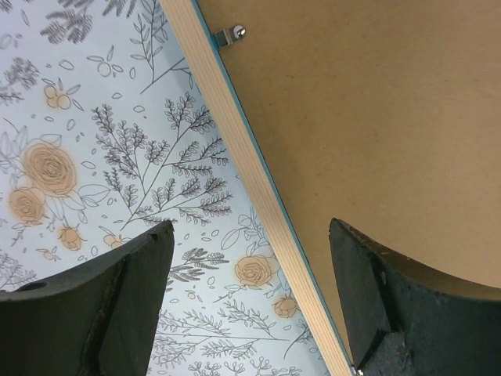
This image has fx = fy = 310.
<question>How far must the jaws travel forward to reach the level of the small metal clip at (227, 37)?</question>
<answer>roughly 7.8 centimeters</answer>
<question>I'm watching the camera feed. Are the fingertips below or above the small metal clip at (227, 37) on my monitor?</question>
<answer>below</answer>
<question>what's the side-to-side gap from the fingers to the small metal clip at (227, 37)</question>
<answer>left: 1.2 centimeters</answer>
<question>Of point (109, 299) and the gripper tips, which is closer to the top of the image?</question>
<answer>the gripper tips</answer>
